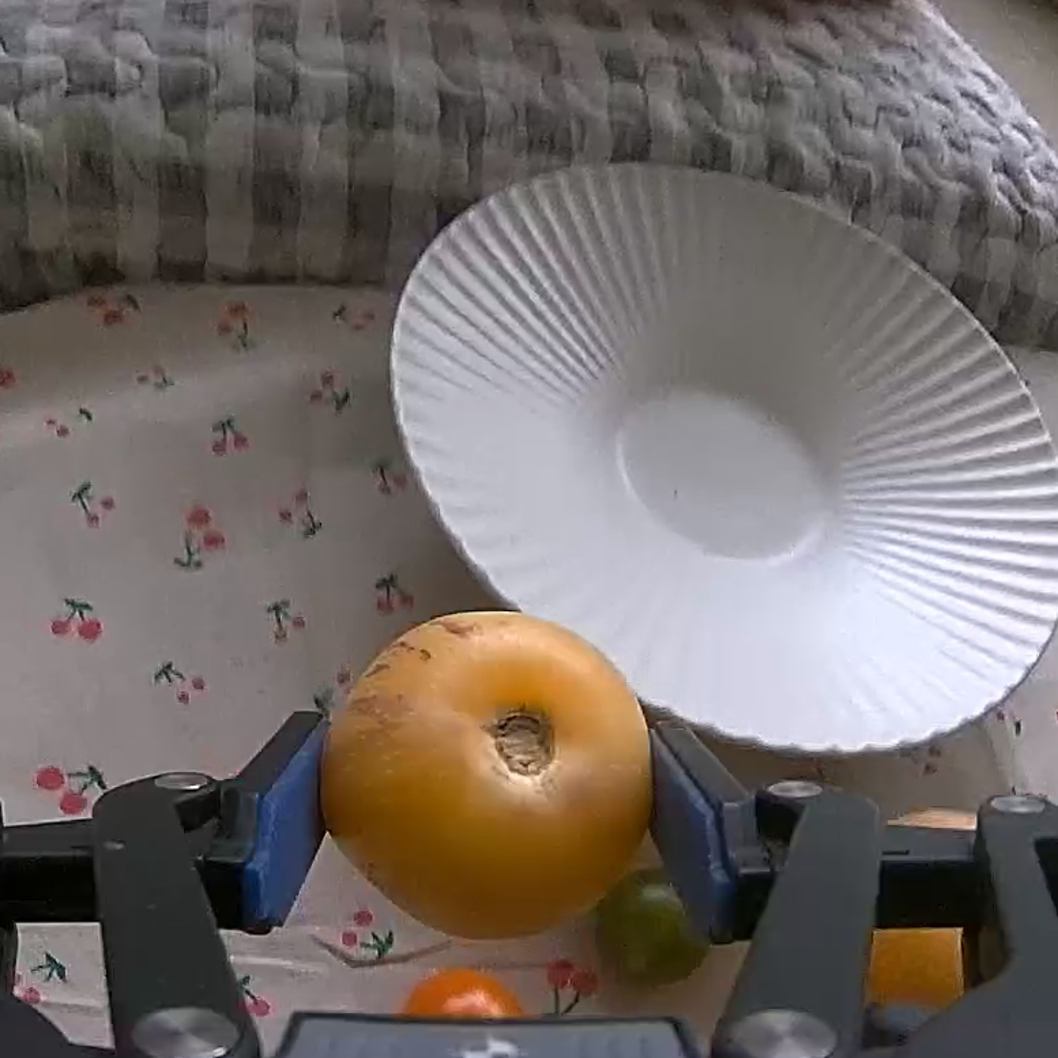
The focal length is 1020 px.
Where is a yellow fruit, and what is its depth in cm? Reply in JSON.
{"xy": [488, 775], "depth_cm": 12.8}
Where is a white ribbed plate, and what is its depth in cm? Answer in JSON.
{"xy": [546, 339], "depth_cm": 30.4}
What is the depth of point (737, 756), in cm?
26.2
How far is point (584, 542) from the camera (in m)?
0.268
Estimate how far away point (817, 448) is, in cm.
31.9
